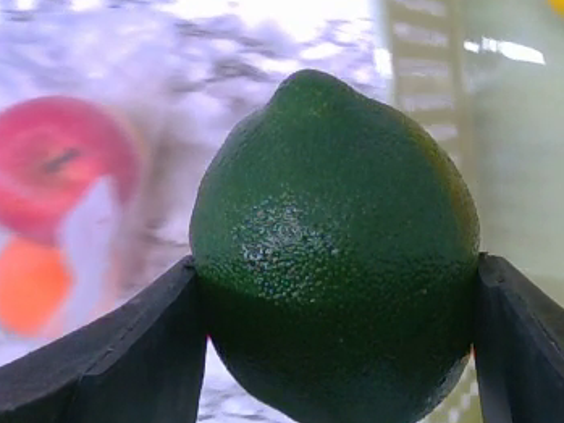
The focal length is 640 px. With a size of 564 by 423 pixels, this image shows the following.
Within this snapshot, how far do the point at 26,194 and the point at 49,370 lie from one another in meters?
0.25

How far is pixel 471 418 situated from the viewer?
30.5cm

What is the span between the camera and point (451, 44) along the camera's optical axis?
306mm

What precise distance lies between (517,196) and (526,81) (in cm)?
5.8

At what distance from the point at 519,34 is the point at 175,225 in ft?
0.84

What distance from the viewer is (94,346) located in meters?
0.10

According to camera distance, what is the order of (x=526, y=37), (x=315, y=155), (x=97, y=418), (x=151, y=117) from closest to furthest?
(x=97, y=418), (x=315, y=155), (x=526, y=37), (x=151, y=117)

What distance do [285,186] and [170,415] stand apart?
1.71 inches

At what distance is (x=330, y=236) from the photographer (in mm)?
114

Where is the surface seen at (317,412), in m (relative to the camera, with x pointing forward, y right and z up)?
(0.125, 0.007, -0.039)

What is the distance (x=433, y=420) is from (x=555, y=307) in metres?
0.19

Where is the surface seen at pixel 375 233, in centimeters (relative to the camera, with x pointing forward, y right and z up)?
(11.4, 1.7, -0.4)

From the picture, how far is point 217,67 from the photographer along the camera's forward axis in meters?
0.40

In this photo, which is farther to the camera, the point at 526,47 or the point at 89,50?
the point at 89,50

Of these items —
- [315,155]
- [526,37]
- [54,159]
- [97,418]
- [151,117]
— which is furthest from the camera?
[151,117]

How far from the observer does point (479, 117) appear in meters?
0.32

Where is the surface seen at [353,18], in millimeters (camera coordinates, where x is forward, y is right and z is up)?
(346, 39, 107)

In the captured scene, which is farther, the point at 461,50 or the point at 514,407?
the point at 461,50

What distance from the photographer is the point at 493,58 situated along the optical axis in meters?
0.31

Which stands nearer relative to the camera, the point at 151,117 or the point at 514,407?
the point at 514,407

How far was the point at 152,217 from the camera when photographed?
0.45 m

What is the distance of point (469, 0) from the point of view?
30.7 centimetres
